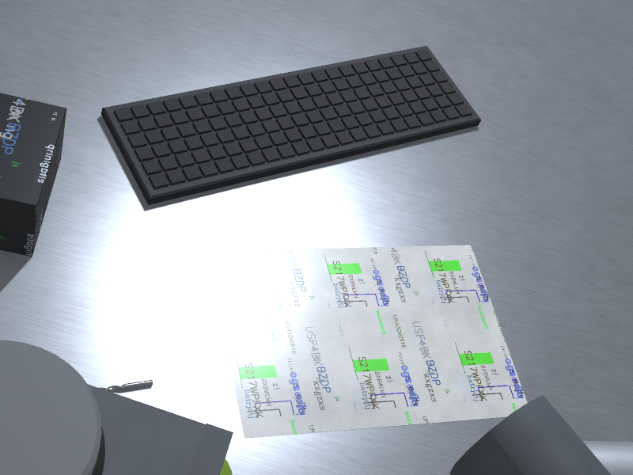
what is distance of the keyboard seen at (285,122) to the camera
1232 mm.

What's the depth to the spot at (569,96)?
1416 mm.

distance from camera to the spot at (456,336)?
1134 mm.

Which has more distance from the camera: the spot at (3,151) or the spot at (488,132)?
The spot at (488,132).

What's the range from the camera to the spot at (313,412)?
1035 mm.

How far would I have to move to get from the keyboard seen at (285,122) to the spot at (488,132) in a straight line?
264 mm.

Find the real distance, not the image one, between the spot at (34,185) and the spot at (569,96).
723 mm.

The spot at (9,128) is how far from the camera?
1044 mm.

